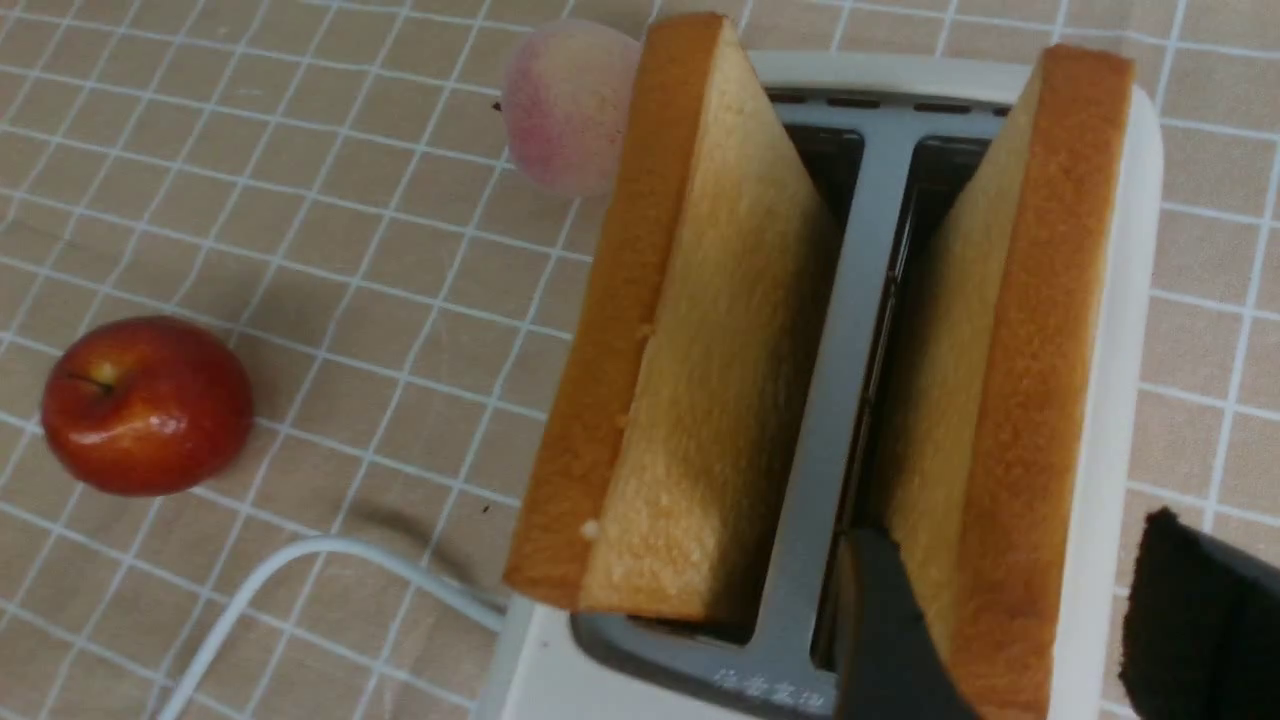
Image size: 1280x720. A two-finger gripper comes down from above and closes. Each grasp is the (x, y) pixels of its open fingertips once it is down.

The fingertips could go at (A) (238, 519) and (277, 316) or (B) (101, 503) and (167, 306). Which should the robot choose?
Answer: B

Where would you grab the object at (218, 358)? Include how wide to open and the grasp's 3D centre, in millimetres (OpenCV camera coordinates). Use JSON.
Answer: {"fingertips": [[141, 502], [157, 309]], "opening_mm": 90, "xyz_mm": [-220, 11, 393]}

